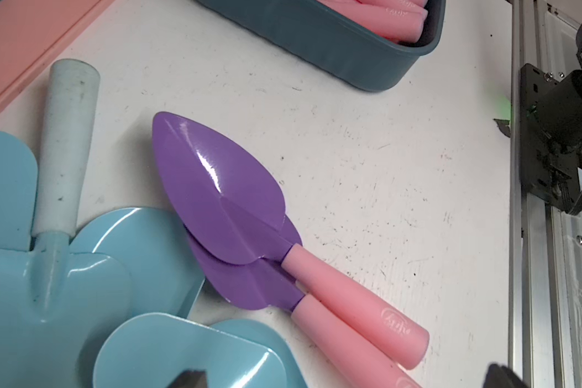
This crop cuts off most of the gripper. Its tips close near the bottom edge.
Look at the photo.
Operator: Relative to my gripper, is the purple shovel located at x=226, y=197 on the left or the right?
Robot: Left.
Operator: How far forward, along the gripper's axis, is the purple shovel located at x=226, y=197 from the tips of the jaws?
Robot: 5.5 inches ahead.
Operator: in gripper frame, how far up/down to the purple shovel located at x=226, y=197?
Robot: You'd move 1.2 inches down.
